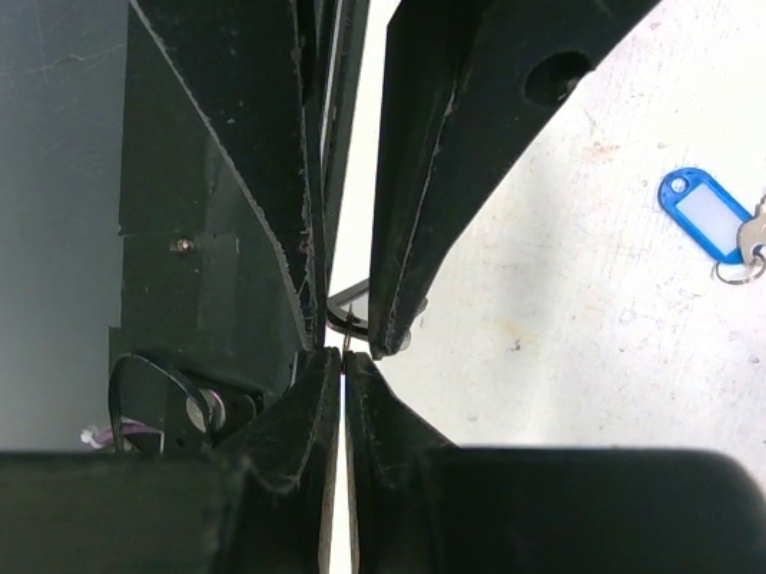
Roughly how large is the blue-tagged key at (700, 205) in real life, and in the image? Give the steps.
Real size ≈ 4.0 cm
Edge pixels: (668, 173), (736, 241)
Apparent size = √((736 − 668)² + (241 − 173)²) = 96 px
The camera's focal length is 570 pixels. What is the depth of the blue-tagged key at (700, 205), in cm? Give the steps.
Depth = focal length × real size / apparent size = 570 × 4.0 / 96 = 23.8 cm
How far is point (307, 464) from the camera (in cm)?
7.3
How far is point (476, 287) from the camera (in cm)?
28.7
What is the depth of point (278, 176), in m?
0.09
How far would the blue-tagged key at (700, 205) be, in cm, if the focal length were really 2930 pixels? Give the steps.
Depth = focal length × real size / apparent size = 2930 × 4.0 / 96 = 122.1 cm
